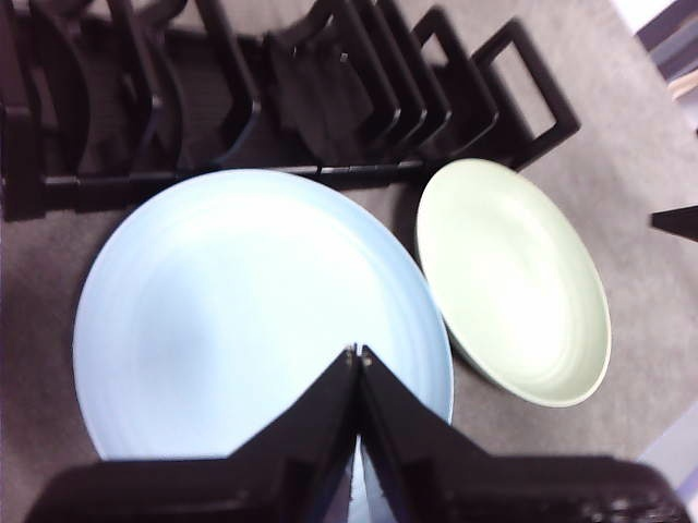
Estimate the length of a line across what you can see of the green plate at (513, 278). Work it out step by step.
True span ≈ 19.9 cm
Opposite edges: (462, 160), (568, 406)
Apparent span = √((568 - 462)² + (406 - 160)²) = 268 px
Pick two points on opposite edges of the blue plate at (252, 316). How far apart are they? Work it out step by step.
True span ≈ 19.6 cm
Opposite edges: (73, 337), (425, 283)
Apparent span = √((425 - 73)² + (337 - 283)²) = 356 px
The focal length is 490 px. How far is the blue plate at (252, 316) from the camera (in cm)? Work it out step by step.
Depth = focal length · true span / apparent span = 490 · 19.6 / 356 = 27.0 cm
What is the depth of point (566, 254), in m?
0.447
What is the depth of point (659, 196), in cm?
63.9
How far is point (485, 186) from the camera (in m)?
0.421
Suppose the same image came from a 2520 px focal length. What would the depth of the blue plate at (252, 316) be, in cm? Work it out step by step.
Depth = focal length · true span / apparent span = 2520 · 19.6 / 356 = 138.7 cm
